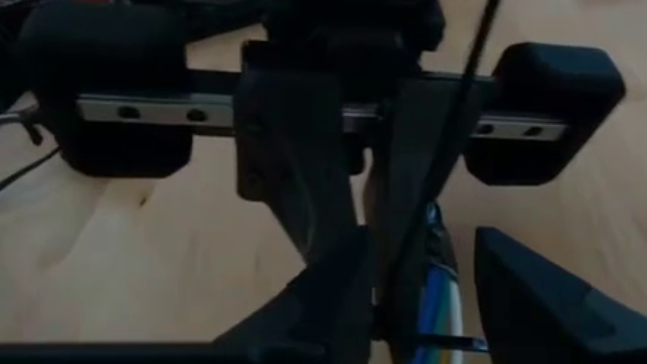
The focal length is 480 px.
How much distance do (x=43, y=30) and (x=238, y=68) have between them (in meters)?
0.297

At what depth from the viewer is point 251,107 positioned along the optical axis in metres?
0.152

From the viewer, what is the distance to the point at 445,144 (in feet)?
0.492

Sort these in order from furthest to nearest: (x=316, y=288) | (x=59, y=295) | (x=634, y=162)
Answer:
(x=59, y=295), (x=634, y=162), (x=316, y=288)

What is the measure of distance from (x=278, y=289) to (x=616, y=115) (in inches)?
7.80

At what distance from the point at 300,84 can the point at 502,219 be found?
0.123 meters

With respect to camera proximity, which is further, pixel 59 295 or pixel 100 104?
pixel 59 295

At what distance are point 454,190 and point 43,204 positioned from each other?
11.56 inches

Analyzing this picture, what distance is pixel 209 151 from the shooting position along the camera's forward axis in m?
0.341

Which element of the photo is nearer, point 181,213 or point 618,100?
point 618,100

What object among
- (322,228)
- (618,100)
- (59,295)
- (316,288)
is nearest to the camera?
(316,288)

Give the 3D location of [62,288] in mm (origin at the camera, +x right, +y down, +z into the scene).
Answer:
(-147, 60, 285)

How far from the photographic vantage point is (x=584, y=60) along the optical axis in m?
0.163

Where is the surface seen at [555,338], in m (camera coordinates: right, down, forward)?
(0.032, 0.022, 0.064)

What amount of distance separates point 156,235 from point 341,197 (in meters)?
0.187

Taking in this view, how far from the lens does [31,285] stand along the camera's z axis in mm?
295

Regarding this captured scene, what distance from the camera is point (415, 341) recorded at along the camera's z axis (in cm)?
13.5

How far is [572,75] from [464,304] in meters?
0.099

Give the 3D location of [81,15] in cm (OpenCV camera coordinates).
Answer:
(-7.2, -5.0, 14.7)

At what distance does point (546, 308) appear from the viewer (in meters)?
0.066

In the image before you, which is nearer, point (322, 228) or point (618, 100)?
point (322, 228)

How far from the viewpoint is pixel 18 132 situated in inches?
18.08

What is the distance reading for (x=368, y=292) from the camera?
9.1 centimetres
